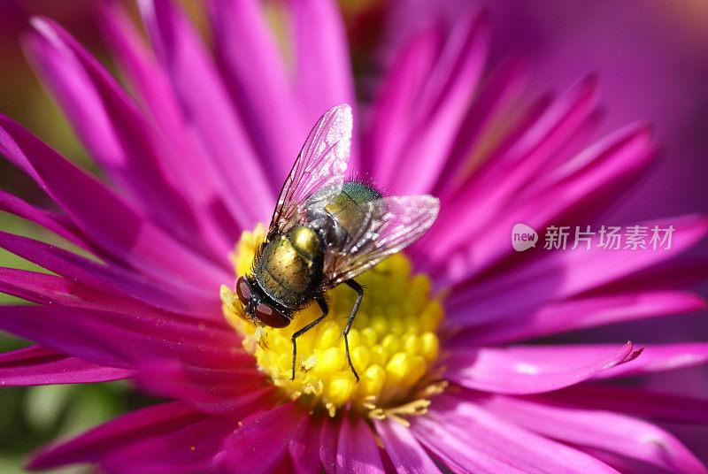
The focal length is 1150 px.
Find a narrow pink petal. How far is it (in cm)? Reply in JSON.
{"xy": [114, 128], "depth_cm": 4.7}
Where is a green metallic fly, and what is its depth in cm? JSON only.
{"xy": [327, 232], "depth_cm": 4.4}
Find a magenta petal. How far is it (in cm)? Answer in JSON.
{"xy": [532, 365], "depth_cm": 4.7}
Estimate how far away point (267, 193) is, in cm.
5.1
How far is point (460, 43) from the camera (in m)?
0.05
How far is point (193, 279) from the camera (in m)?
0.05
